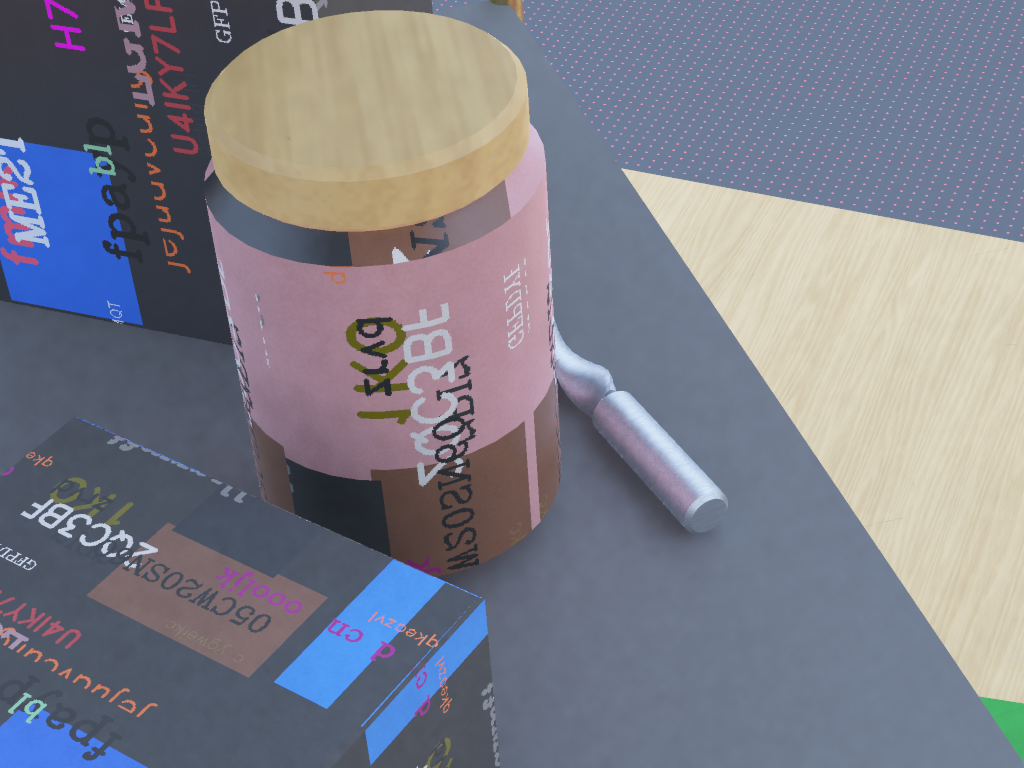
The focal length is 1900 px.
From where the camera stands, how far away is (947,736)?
0.393 meters

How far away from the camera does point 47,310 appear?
20.71 inches

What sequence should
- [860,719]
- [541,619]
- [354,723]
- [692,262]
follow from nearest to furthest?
[354,723]
[860,719]
[541,619]
[692,262]

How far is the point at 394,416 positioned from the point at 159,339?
0.447ft

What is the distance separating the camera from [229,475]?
0.468 metres

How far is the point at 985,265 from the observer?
1009 millimetres

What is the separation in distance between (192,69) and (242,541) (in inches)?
5.62

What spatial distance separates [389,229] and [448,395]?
42 millimetres

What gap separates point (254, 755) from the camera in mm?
319

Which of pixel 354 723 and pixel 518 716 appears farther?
pixel 518 716

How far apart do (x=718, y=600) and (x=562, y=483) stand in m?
0.053

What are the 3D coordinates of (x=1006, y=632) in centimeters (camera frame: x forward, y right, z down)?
(80.7, 21.0, 10.6)

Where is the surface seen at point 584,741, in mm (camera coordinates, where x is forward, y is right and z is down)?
(397, 15, 75)

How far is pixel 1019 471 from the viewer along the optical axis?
0.884 metres

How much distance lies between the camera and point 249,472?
469 millimetres

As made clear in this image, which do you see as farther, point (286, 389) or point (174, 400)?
point (174, 400)

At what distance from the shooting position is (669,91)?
92.06 inches
